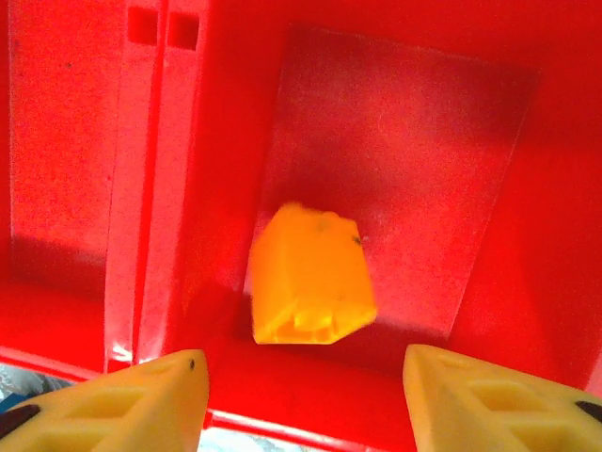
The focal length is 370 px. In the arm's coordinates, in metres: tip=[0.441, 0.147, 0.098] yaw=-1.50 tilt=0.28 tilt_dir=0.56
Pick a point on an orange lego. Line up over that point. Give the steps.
Orange lego: at (310, 278)
Spot straight below the gripper: (314, 327)
Offset right in the image ≈ -0.002 m
Offset up in the image ≈ 0.014 m
Image right, in the arm's axes = (cos(yaw), sin(yaw)) = (cos(-1.50), sin(-1.50)) = (0.071, -0.997)
Image up, in the arm's axes = (-sin(yaw), cos(yaw)) = (0.997, 0.071)
Move = offset right × image right + offset up × image up = -0.002 × (0.071, -0.997) + 0.014 × (0.997, 0.071) = (0.014, 0.003) m
New position = tip + move = (0.441, 0.147) + (0.014, 0.003) = (0.455, 0.150) m
Distance to move = √(0.014² + 0.003²) = 0.014 m
Lined up before the move (within 0.02 m)? 0.014 < 0.02, so yes
